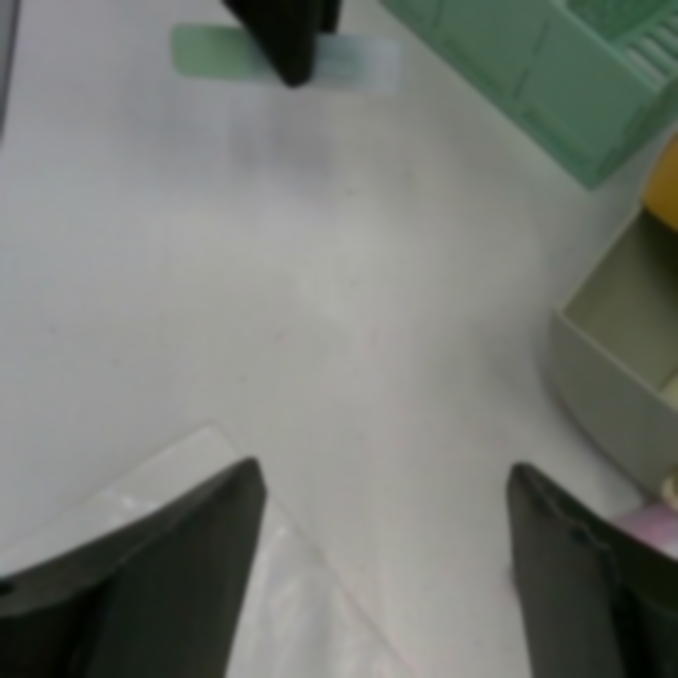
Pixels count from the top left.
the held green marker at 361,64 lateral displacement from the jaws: 0.018 m to the left
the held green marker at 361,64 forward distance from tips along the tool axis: 0.226 m
